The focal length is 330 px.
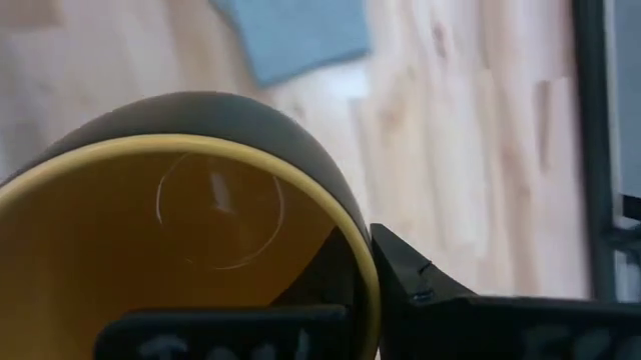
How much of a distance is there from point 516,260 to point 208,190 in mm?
369

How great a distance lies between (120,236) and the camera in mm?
112

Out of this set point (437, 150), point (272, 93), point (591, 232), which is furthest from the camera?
point (591, 232)

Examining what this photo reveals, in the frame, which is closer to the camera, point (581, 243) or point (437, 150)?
point (437, 150)

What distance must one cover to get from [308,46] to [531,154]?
26.7cm

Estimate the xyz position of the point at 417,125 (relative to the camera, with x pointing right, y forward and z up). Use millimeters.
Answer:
(100, 338, 58)

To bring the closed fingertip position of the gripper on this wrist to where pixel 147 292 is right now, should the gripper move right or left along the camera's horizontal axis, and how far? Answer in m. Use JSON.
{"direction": "left", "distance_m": 0.072}

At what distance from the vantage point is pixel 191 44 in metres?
0.304

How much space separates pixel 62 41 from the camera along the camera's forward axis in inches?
11.51

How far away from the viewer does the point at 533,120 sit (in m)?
0.350

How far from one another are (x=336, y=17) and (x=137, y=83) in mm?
196

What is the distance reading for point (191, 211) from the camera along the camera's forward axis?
13.6cm

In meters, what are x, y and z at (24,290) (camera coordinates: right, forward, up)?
(-0.075, 0.082, -0.028)

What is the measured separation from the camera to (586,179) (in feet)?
1.200

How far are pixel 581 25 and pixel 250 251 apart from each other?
40.5 centimetres

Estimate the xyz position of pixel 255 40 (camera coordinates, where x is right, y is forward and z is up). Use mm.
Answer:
(-58, 291, 127)

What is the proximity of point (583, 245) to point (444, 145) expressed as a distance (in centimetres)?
21.4

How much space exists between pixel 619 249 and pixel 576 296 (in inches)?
2.96

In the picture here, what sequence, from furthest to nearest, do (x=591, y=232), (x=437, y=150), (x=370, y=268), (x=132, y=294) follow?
(x=591, y=232), (x=437, y=150), (x=132, y=294), (x=370, y=268)

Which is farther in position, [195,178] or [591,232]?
[591,232]

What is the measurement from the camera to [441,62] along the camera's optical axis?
1.085 ft

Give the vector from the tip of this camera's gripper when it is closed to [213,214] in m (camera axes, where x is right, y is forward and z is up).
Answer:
(-0.056, 0.030, 0.004)

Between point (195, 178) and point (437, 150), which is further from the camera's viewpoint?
point (437, 150)

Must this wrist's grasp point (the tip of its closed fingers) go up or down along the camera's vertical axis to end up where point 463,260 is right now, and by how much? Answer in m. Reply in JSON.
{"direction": "down", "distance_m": 0.071}

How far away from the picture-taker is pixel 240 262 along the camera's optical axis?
0.141 metres

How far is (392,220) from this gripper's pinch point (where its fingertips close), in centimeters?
25.1

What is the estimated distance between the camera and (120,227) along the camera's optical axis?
4.39 inches
